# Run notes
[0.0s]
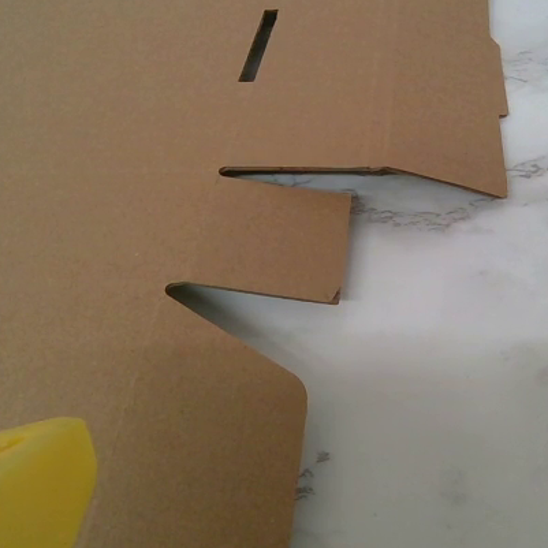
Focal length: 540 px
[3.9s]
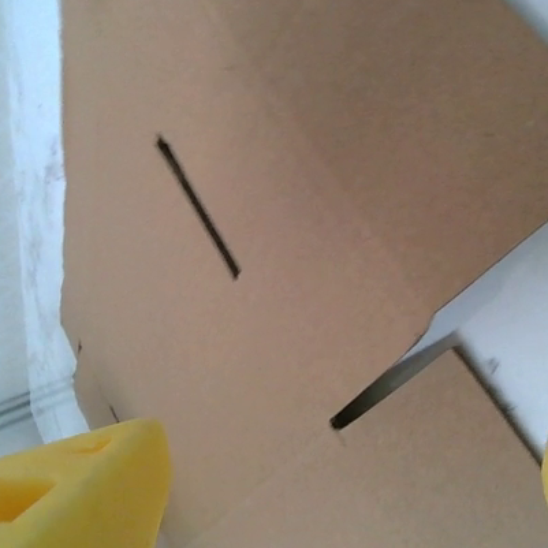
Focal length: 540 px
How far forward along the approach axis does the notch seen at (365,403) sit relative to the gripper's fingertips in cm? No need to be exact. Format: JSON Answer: {"estimate_cm": 5}
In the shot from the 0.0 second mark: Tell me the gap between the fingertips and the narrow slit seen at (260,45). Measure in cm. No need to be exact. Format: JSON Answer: {"estimate_cm": 21}
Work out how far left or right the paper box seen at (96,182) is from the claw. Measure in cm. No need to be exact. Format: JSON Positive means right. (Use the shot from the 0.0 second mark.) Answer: {"right_cm": -10}
